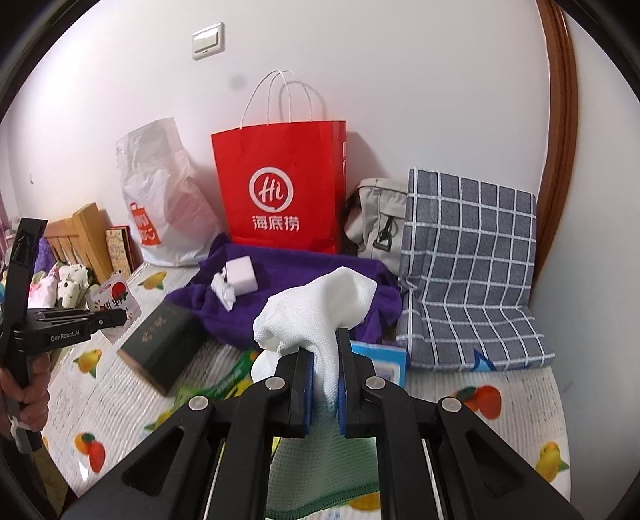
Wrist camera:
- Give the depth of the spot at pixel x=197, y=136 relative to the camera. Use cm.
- 48.2 cm
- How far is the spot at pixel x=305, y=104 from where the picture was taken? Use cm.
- 41.9 cm
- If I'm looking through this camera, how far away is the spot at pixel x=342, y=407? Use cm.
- 7.0 cm
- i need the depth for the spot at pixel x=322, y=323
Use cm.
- 10.6 cm
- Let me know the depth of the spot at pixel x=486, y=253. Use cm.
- 34.9 cm
